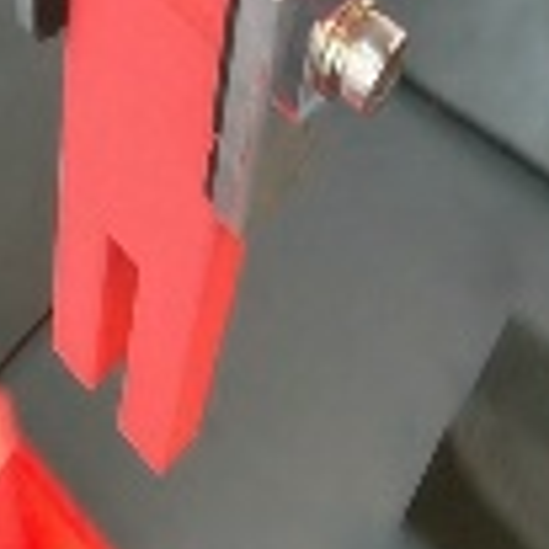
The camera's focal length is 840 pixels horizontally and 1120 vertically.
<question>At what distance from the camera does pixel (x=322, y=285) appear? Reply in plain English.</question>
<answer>The camera sees pixel (x=322, y=285) at a depth of 53.4 cm.</answer>
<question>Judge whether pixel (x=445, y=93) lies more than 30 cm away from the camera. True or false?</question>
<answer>true</answer>
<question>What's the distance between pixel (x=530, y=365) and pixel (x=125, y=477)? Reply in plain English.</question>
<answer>Measured point to point, pixel (x=530, y=365) and pixel (x=125, y=477) are 22.7 cm apart.</answer>
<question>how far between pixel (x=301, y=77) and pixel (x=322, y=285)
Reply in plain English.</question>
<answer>The real-world distance between pixel (x=301, y=77) and pixel (x=322, y=285) is approximately 42.1 cm.</answer>
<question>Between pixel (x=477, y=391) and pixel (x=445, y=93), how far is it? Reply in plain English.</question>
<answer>The actual distance between pixel (x=445, y=93) and pixel (x=477, y=391) is close to 18.0 cm.</answer>
